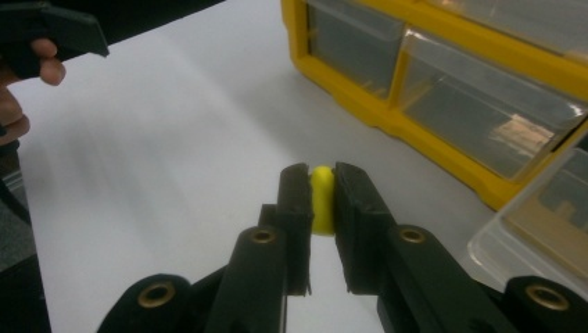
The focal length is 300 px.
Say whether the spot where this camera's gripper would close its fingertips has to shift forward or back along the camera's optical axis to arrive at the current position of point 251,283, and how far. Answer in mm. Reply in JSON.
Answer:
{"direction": "back", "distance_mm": 58}

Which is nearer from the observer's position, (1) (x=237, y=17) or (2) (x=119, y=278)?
(2) (x=119, y=278)

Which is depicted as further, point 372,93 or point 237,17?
point 237,17

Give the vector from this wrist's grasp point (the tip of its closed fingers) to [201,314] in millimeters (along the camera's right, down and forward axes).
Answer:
(-27, 23, -53)

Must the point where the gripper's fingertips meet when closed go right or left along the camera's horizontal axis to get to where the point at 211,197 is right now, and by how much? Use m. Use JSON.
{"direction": "left", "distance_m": 0.080}

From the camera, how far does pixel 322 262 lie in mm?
222

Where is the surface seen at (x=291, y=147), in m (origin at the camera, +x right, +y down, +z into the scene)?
(-0.002, -0.018, 0.290)

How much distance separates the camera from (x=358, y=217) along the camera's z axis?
7.2 cm

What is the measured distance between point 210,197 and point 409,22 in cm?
20.7

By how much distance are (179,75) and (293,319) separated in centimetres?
30.7

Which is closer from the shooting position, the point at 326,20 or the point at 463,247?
the point at 463,247

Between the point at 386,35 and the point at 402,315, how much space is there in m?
0.212

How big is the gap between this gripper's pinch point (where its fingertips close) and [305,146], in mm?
179

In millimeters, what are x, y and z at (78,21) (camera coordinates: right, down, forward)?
(-142, -95, 197)

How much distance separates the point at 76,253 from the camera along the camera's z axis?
24.0 cm

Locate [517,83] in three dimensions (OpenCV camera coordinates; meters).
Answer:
(0.131, -0.048, 0.174)

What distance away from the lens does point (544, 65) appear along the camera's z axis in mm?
160

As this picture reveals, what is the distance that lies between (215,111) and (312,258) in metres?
0.192

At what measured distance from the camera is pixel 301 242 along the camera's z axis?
7.3cm

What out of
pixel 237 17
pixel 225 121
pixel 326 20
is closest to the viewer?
pixel 326 20

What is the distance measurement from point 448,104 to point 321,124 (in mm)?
118

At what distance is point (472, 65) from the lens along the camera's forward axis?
18.8cm

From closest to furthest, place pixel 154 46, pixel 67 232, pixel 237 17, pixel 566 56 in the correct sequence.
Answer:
1. pixel 566 56
2. pixel 67 232
3. pixel 154 46
4. pixel 237 17

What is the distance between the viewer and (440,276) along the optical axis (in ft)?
0.181

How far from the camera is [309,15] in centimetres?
30.4

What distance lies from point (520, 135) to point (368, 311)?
15.5 cm

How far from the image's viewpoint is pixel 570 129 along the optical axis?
0.557 ft
